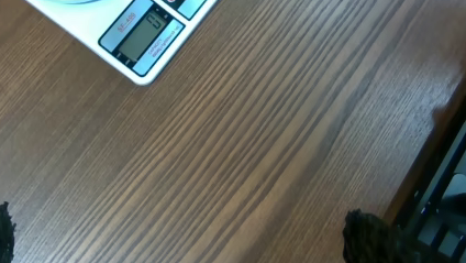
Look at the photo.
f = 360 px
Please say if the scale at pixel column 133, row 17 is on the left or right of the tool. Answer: left
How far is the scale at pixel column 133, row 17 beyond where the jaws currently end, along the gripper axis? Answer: 266 millimetres
